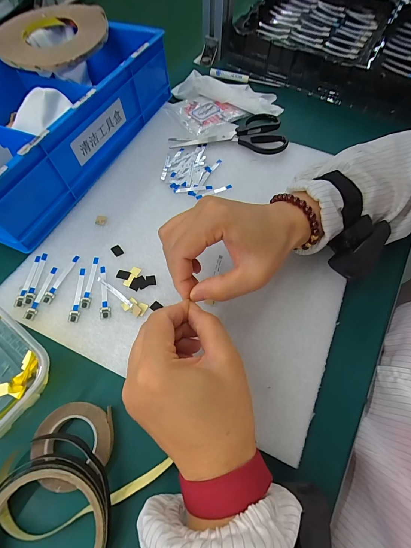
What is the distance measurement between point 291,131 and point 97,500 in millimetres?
518

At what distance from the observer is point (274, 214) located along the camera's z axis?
239 millimetres

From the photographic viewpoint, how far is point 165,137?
0.389m

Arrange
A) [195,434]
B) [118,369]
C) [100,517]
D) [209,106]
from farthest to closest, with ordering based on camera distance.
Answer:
[209,106], [118,369], [100,517], [195,434]

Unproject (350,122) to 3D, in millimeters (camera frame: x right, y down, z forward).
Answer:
(239, -251, 444)

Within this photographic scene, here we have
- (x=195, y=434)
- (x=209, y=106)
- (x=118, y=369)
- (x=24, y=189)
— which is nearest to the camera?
(x=195, y=434)

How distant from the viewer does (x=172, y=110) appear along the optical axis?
0.408 metres

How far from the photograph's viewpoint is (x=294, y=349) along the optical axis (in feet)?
0.867

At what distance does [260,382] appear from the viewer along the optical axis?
24.9 cm

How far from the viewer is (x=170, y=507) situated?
179 mm

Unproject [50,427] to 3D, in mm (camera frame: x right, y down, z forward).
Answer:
(-130, 129, 226)

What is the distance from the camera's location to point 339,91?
16.94 inches

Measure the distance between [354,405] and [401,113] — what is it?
0.442 m

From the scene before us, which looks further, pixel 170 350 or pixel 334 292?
pixel 334 292

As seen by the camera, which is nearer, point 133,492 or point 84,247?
point 133,492

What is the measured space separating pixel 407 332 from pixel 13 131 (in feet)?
1.585

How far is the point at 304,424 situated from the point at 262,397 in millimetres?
41

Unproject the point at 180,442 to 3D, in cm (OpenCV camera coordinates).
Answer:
(-1.5, 10.2, 16.2)

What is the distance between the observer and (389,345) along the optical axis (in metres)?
0.275

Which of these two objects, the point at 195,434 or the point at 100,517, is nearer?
the point at 195,434

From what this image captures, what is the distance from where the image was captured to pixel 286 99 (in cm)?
44.8

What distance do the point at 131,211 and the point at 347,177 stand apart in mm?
244

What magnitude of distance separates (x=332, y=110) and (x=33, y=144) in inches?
17.53
